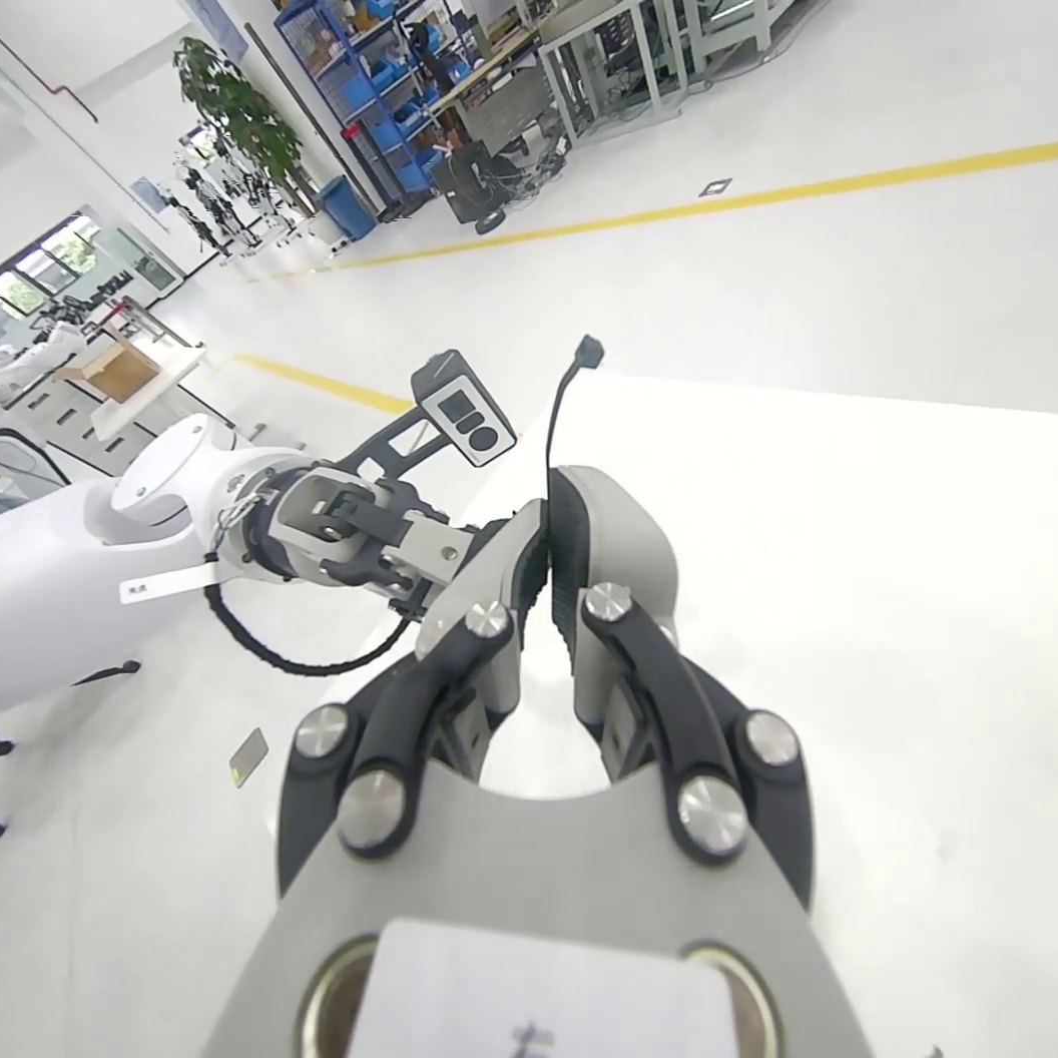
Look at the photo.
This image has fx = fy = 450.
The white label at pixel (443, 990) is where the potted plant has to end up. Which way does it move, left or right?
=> right
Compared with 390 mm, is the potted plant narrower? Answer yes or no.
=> no
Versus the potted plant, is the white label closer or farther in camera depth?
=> closer
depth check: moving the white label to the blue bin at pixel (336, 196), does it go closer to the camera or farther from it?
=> farther
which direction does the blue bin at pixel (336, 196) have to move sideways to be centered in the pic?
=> right
